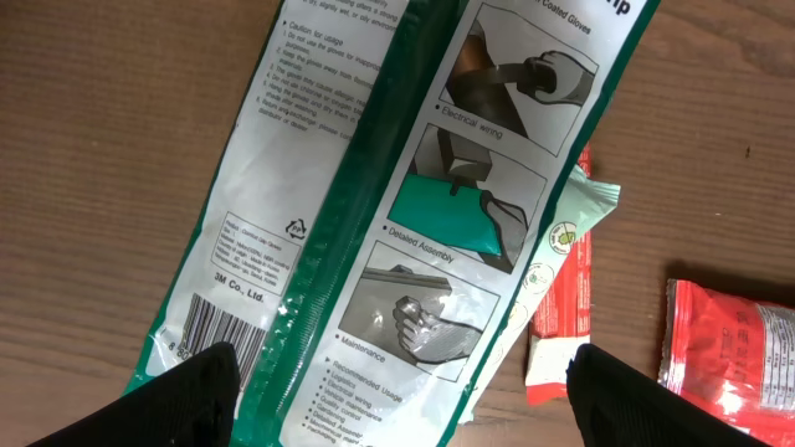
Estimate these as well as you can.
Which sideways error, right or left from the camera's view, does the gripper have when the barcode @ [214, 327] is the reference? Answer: right
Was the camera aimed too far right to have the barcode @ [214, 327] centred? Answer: yes
